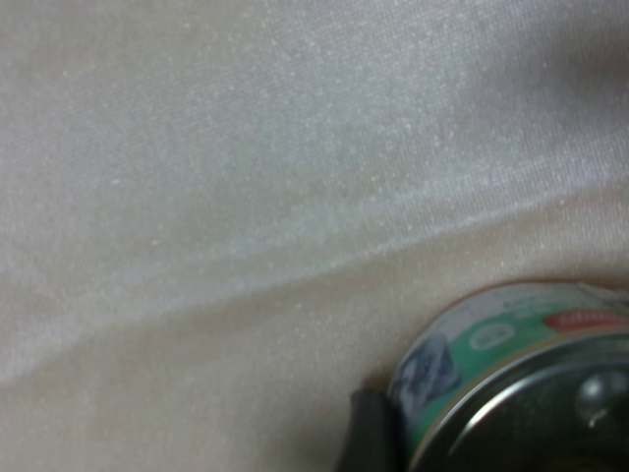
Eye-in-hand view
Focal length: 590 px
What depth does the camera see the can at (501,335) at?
11 centimetres.
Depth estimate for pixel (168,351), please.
13 centimetres.
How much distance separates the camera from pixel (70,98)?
12 centimetres.
